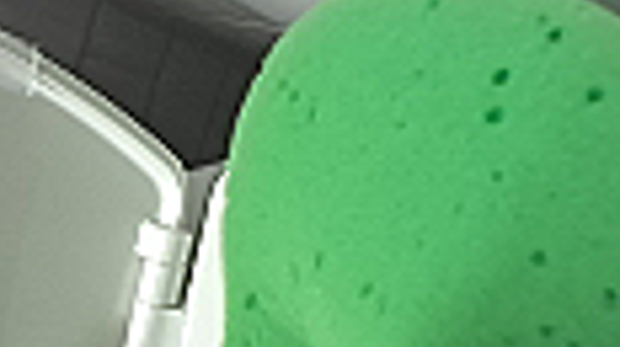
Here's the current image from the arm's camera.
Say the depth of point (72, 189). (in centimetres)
24.4cm

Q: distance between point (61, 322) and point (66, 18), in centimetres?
37.5cm

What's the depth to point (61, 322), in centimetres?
24.4cm

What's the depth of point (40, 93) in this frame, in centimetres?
22.8cm

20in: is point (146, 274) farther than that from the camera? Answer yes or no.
No

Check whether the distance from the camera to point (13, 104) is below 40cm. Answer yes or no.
Yes

